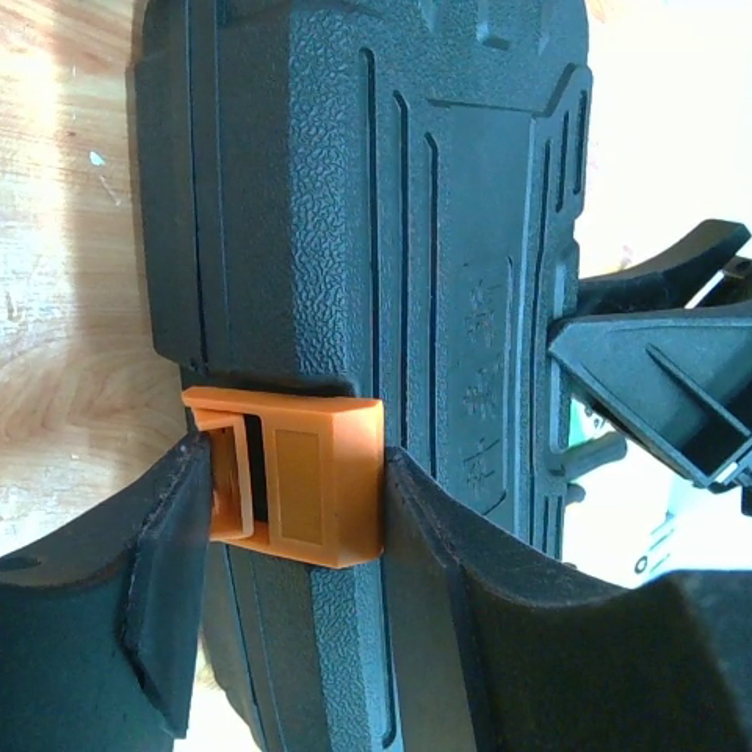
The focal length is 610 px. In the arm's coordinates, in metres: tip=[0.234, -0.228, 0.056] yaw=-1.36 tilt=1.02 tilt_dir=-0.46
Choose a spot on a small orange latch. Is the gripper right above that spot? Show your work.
Small orange latch: pixel (325, 442)
Spot straight below the gripper: (181, 424)
Offset right in the image ≈ -0.013 m (as if seen from straight overhead; perspective puts the point's pixel right of the landing spot)
Offset up in the image ≈ 0.009 m (as if seen from straight overhead; perspective puts the point's pixel below the landing spot)
Image right, in the arm's axes = (cos(yaw), sin(yaw)) = (cos(-1.36), sin(-1.36)) = (0.209, -0.978)
Image up, in the arm's axes = (-sin(yaw), cos(yaw)) = (0.978, 0.209)
Move = offset right × image right + offset up × image up = -0.013 × (0.209, -0.978) + 0.009 × (0.978, 0.209) = (0.006, 0.015) m
Goal = tip + move = (0.234, -0.228) + (0.006, 0.015) = (0.240, -0.213) m
Distance to move = √(0.006² + 0.015²) = 0.016 m
Lined up (within 0.02 m)? 0.016 < 0.02, so yes
